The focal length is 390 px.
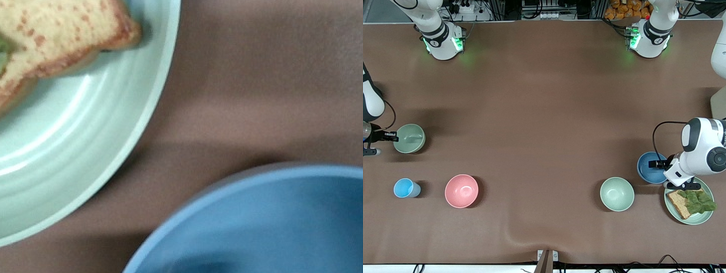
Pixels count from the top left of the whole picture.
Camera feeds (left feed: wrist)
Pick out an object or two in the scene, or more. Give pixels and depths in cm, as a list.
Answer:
- blue bowl (326, 260): 16.4 cm

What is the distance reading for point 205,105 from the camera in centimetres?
16.0

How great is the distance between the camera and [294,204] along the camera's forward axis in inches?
6.27

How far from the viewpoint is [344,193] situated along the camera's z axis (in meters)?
0.150

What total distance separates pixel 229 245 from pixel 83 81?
92mm

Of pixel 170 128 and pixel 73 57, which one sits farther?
pixel 170 128

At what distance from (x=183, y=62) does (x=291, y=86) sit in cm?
4.4

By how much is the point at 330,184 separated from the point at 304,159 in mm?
17

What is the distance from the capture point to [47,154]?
6.15 inches

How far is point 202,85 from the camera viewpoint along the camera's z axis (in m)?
0.158

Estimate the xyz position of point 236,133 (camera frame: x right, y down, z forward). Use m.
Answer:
(0.023, -0.001, 0.161)

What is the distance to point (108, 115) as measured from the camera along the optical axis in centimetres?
14.8

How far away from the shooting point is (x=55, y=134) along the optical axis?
156mm

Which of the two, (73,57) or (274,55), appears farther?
(274,55)

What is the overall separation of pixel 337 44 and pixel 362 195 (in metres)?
0.060

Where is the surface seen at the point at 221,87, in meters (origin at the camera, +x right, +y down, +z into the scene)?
(0.016, -0.020, 0.158)

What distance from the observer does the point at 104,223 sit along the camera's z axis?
0.171 m
